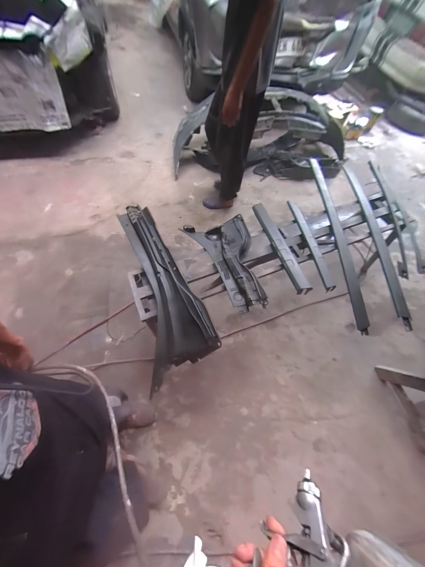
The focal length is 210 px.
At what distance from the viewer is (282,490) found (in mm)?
995

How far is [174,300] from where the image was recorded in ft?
3.04

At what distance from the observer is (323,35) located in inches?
67.80

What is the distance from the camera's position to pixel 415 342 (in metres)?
1.43

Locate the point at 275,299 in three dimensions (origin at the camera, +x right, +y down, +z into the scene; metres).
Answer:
(0.434, 0.108, 1.457)

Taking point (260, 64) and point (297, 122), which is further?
point (297, 122)

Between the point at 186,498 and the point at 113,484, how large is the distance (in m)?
0.58

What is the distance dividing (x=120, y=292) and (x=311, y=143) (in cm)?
233.2

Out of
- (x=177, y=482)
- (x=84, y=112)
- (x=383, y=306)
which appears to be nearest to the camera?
(x=177, y=482)

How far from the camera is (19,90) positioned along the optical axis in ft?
4.54

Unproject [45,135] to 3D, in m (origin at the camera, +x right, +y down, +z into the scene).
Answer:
(-1.251, -1.110, 1.574)

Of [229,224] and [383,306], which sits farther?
[383,306]

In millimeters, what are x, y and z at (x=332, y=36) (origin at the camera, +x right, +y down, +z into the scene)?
(1002, -2065, 1762)

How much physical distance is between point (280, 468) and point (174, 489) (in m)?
0.54

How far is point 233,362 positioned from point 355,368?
0.77 meters

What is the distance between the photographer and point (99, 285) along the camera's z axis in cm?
149.6

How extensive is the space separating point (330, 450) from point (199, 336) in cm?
97.6

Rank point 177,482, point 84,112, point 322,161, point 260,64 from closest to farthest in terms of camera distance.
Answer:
1. point 260,64
2. point 177,482
3. point 84,112
4. point 322,161

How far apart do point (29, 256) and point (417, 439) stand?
2.60 m

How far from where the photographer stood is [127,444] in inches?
43.77

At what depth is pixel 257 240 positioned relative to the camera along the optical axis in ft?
5.80

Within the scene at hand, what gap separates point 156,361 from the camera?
2.967ft

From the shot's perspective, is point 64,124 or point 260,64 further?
point 64,124
